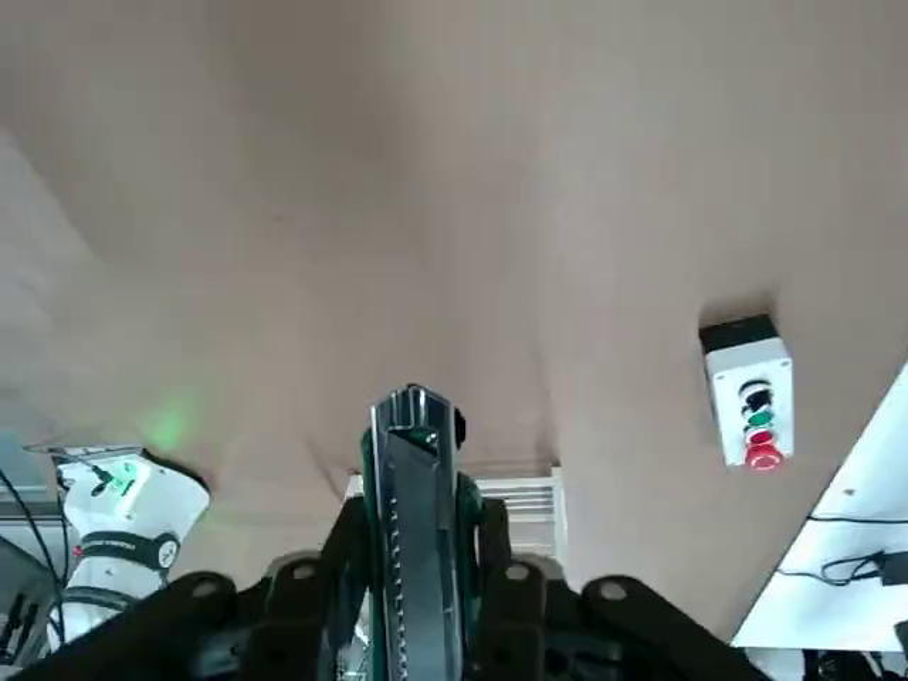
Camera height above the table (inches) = 17.4
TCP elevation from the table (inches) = 14.4
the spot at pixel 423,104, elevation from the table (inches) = 0.0
